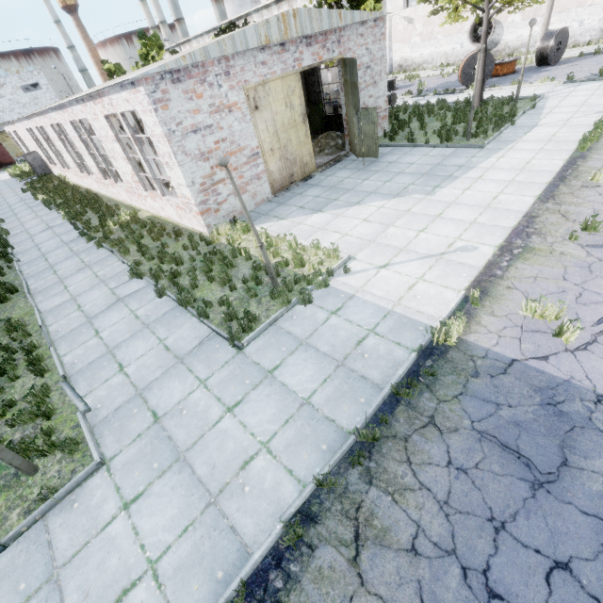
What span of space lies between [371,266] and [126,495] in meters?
6.87

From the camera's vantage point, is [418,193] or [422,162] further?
[422,162]

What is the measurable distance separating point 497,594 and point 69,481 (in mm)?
6288

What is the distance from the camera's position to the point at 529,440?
4070mm

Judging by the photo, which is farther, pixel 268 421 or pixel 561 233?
pixel 561 233

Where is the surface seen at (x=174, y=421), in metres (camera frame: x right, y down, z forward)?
(-2.34, 2.22, 5.57)

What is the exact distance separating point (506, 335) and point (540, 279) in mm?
1756

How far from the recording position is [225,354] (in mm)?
6598

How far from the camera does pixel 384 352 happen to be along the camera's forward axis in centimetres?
576

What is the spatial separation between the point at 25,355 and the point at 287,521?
25.0 ft

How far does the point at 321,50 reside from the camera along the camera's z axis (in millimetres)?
12445

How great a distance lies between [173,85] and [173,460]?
33.7ft

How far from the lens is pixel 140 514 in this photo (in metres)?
4.46

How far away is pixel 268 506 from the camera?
165 inches

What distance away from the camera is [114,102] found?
10625mm

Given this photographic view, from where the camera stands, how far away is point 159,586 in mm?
3783

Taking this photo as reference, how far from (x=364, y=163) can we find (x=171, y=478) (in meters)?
13.5

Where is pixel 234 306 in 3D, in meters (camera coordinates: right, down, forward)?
(-1.75, 0.13, 7.85)

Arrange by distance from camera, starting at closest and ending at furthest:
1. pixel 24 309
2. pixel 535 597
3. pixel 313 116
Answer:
pixel 535 597
pixel 24 309
pixel 313 116

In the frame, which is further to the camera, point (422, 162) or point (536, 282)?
point (422, 162)

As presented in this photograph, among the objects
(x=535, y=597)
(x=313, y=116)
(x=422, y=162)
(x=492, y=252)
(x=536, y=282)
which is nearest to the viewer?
(x=535, y=597)

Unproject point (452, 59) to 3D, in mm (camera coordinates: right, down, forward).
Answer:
(15251, -24373, 30406)

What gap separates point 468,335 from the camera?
566cm
